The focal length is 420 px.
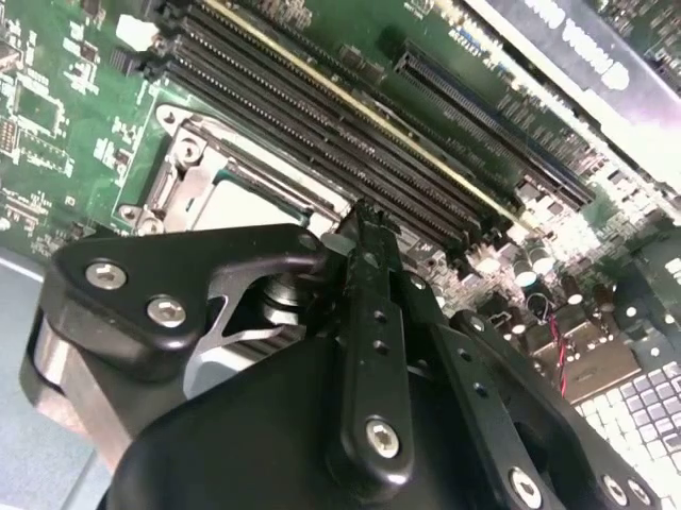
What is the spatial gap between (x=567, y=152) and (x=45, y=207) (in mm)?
225

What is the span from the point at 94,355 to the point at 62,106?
13.8 centimetres

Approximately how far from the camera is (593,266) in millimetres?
185

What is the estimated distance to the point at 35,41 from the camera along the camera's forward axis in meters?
0.148

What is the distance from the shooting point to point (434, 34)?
13.4 cm

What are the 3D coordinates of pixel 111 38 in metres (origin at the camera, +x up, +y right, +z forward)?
(0.074, -0.079, 0.145)

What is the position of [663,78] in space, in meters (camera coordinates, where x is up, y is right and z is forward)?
(0.032, 0.059, 0.076)

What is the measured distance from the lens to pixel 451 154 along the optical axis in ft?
0.521

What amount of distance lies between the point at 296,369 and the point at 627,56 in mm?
80

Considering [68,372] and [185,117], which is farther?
[185,117]

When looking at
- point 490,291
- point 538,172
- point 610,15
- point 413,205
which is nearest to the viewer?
point 610,15

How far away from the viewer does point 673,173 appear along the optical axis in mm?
83

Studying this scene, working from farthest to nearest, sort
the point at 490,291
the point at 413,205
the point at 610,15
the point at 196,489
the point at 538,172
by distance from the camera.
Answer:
the point at 490,291 → the point at 413,205 → the point at 538,172 → the point at 610,15 → the point at 196,489

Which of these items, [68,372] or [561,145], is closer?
[68,372]

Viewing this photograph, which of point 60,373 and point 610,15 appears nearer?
point 60,373

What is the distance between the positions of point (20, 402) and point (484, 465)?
0.198m

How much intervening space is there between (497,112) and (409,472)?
127 mm

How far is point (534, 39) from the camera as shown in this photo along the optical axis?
0.071 metres

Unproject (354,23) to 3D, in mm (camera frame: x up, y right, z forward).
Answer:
(74, 5, 135)

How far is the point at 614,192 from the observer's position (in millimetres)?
162

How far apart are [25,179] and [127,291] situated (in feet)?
0.530

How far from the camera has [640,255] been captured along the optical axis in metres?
0.177

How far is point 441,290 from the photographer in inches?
7.87
